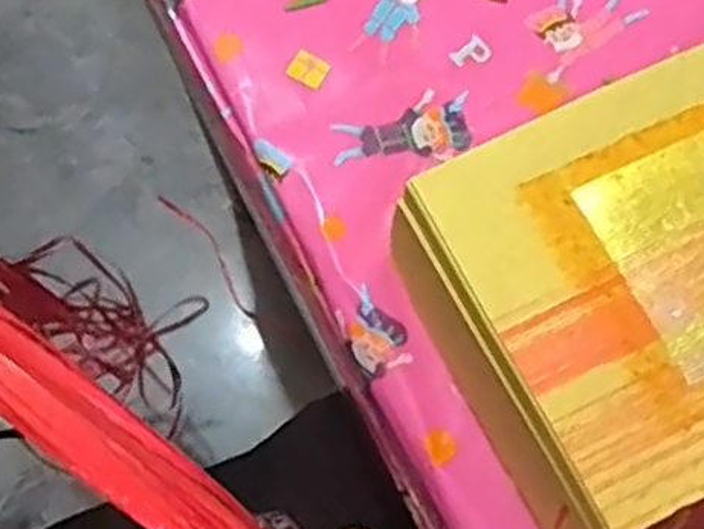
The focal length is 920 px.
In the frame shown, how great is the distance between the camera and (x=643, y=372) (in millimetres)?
368

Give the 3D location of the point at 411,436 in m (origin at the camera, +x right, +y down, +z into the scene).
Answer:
(0.028, 0.083, 0.460)

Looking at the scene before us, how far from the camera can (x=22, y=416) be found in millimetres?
254

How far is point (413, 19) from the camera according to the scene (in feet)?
1.74

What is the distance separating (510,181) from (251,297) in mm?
888

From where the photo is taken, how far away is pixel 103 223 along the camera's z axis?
51.25 inches

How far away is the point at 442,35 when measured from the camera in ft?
1.73

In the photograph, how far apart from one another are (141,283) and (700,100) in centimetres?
99.0

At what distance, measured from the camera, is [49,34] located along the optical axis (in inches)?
52.69

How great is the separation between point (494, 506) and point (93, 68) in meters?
1.06

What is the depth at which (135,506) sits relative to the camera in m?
0.26

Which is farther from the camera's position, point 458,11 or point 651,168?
point 458,11

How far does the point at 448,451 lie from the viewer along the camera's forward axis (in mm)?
457

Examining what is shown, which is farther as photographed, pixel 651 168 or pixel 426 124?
pixel 426 124

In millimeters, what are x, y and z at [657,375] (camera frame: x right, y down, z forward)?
(118, 42, 367)

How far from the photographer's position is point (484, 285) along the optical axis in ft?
1.24

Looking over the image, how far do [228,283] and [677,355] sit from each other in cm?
94.4

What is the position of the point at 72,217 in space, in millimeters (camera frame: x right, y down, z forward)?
(-404, -68, 1302)

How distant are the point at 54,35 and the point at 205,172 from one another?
0.32 m

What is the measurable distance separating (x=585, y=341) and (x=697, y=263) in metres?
0.06
